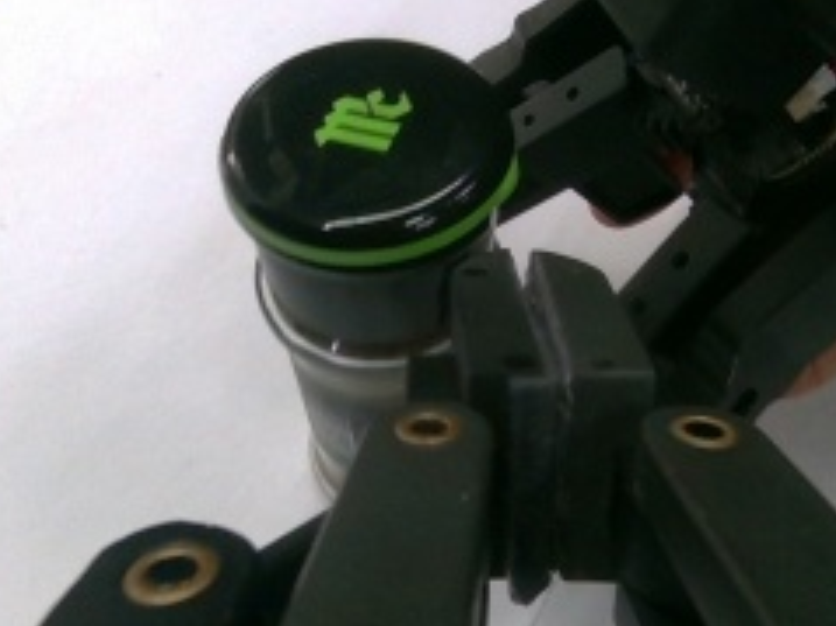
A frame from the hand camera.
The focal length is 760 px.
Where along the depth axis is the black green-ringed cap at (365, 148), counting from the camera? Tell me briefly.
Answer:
Approximately 104 millimeters.
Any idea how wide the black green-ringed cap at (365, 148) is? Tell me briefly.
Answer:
Somewhere near 40 millimeters.
